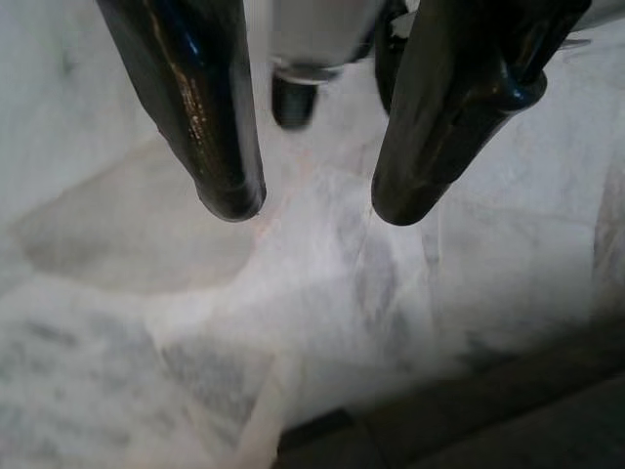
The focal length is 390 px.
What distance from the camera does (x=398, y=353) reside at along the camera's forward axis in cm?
71.5

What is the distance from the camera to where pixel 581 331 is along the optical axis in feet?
2.677

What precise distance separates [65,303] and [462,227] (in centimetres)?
67.7

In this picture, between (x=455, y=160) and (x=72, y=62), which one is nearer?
(x=455, y=160)

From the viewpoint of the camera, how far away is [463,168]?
77 mm

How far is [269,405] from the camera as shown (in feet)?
2.238

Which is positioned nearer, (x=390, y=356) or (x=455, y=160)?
(x=455, y=160)

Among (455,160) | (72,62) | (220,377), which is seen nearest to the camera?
(455,160)

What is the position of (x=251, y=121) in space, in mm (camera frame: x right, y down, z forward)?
(-12, -22, 75)

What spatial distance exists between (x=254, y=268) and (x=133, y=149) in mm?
266

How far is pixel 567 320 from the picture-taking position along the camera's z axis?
0.805 m

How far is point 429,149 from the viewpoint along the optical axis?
6.9cm

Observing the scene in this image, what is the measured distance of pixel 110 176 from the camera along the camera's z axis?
59.7 cm

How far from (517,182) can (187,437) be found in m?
0.736

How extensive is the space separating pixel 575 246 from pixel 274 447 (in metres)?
0.690

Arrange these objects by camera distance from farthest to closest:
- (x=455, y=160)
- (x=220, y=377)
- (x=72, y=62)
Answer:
1. (x=220, y=377)
2. (x=72, y=62)
3. (x=455, y=160)

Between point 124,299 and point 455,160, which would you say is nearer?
point 455,160

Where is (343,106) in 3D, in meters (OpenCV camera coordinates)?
(0.047, -0.206, 0.621)

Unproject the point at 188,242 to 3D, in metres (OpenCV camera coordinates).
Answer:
(-0.203, 0.015, 0.627)

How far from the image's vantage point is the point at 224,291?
0.645m

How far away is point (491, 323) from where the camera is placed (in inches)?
29.78

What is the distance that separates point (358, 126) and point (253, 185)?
57.4 centimetres

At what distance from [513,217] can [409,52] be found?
72.2 centimetres
